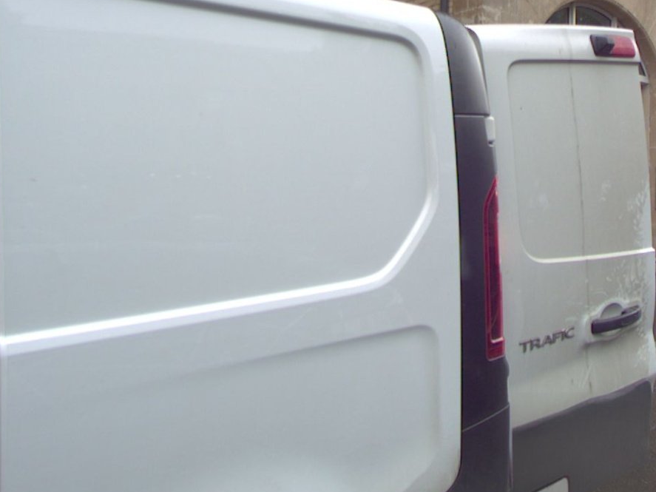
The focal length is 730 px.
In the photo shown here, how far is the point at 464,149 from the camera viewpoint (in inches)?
65.3

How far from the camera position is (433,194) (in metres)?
1.82

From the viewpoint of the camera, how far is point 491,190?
6.19 feet

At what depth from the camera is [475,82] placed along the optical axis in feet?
6.19

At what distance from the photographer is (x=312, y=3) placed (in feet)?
5.43

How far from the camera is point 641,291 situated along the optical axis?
8409 mm

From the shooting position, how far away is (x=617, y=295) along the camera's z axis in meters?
8.11

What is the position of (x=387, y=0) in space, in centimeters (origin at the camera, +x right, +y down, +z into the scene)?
(12, -50, 152)

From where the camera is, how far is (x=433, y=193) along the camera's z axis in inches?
71.0

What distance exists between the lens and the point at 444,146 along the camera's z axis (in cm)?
161
